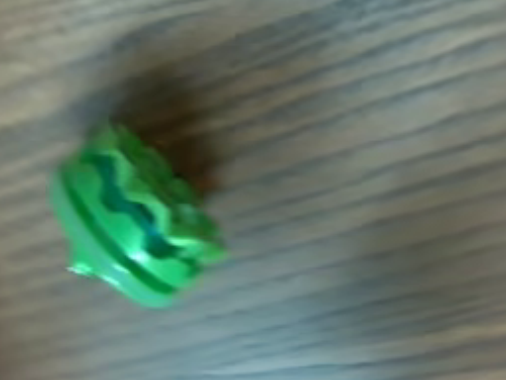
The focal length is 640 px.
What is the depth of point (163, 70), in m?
0.205
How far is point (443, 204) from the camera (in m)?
0.207
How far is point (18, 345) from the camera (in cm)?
22.1
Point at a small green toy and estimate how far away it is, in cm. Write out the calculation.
Pixel: (141, 228)
Opposite edges: (69, 159), (183, 288)
Apparent size = √((183 - 69)² + (288 - 159)²) = 172 px
Real size ≈ 4.6 cm
Distance from the camera = focal length · real size / apparent size = 640 · 4.6 / 172 = 17.1 cm
